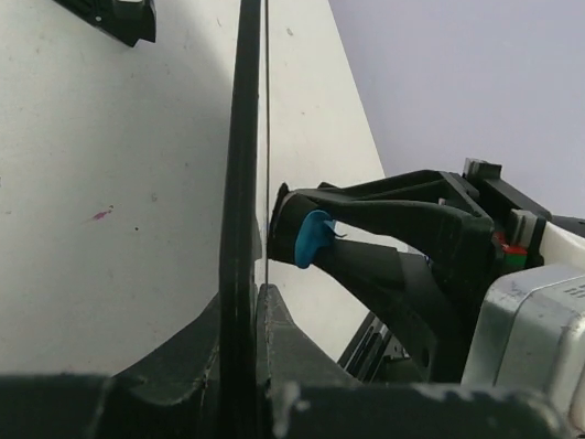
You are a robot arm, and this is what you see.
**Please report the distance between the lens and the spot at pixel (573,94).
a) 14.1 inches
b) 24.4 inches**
b)

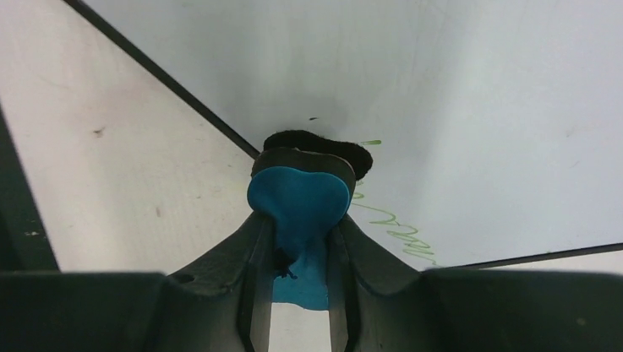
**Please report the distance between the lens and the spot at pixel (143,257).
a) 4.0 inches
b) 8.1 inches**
b)

